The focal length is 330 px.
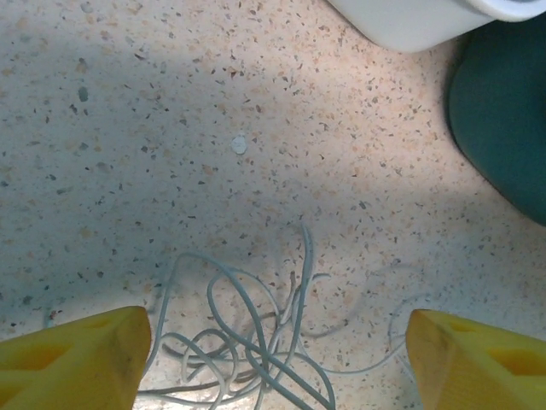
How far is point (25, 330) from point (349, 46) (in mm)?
190

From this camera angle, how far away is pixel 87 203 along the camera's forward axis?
12.5 centimetres

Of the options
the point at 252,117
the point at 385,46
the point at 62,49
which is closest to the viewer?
the point at 62,49

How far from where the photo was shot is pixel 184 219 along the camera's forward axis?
0.455 ft

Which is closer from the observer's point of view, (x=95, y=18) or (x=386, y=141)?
(x=95, y=18)

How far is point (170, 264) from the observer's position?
13.6cm

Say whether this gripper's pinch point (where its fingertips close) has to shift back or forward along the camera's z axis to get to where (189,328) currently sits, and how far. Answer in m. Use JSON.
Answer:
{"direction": "forward", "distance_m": 0.045}

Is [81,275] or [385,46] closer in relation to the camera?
[81,275]

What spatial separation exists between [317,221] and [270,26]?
96mm

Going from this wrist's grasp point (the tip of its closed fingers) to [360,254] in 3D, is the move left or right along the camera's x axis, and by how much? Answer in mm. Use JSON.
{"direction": "right", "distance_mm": 44}

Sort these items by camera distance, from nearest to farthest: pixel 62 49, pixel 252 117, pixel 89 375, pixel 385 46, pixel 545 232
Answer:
pixel 89 375 → pixel 62 49 → pixel 252 117 → pixel 385 46 → pixel 545 232

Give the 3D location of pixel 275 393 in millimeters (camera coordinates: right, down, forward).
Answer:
(1, 87, 153)

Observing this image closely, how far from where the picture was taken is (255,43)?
0.503 ft

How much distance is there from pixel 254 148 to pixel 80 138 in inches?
2.75

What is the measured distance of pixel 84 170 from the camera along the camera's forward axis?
0.409 ft

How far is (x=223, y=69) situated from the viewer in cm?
14.7

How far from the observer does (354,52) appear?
175 mm

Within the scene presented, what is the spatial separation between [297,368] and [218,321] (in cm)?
4.7

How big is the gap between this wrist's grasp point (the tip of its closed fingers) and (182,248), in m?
0.062

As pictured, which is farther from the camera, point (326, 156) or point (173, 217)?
point (326, 156)

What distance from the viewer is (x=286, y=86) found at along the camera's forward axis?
6.26 inches

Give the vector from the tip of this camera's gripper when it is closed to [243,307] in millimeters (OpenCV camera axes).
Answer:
(-14, 12, 55)

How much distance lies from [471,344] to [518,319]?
0.670 feet

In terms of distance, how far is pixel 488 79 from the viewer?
16.6cm

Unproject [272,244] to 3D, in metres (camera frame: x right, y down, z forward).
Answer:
(0.000, 0.019, 0.154)

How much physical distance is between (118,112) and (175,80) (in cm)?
2.7

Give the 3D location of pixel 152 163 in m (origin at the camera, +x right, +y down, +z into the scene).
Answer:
(-0.049, -0.017, 0.134)
